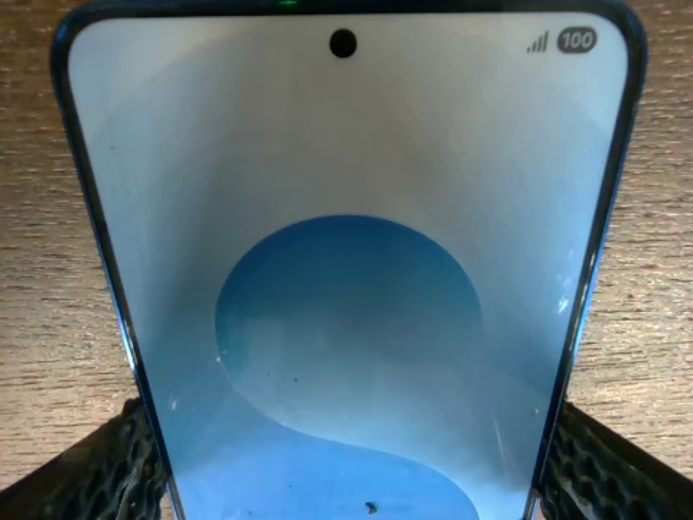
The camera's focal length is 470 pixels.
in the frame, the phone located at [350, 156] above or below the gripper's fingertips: Above.
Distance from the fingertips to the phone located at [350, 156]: 57 millimetres.
